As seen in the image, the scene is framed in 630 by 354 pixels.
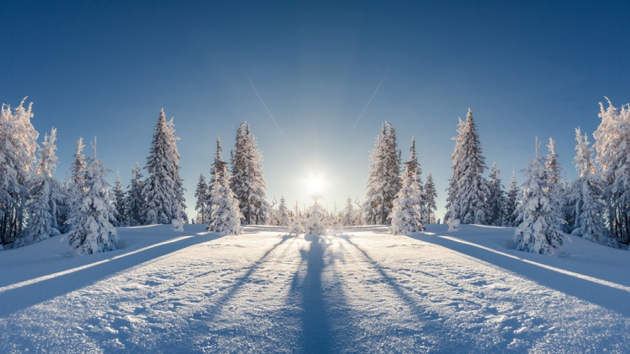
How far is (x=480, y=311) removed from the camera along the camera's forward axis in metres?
3.46

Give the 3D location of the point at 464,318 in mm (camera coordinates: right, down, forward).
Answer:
(1827, 1731, 3262)

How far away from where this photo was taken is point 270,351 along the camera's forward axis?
259 centimetres

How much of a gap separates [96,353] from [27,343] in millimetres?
791

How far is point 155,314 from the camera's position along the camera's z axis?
335 centimetres

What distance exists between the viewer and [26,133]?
15711 millimetres

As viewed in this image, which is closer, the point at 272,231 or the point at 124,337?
the point at 124,337

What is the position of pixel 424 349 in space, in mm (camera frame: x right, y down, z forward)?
(1063, 1681, 2592)

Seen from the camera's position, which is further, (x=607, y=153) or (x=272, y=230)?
(x=272, y=230)

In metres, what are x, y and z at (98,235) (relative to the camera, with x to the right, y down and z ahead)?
(-8.40, 2.28, 10.35)

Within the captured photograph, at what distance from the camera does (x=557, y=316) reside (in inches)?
127

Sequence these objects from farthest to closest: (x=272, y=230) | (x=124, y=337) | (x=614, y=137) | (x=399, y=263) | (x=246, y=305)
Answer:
1. (x=272, y=230)
2. (x=614, y=137)
3. (x=399, y=263)
4. (x=246, y=305)
5. (x=124, y=337)

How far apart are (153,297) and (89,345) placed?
1.35 meters

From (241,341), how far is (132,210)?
35409 millimetres

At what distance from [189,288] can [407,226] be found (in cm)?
1564

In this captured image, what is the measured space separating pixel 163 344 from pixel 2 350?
1.45 meters

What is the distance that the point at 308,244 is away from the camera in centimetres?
1150

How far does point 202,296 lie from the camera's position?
4043mm

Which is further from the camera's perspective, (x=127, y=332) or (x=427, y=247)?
(x=427, y=247)

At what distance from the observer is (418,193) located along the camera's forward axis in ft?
70.1

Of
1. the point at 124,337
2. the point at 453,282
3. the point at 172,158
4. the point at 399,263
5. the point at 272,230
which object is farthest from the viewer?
the point at 172,158

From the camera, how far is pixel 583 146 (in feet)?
59.0

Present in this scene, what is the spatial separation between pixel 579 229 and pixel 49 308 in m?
23.4
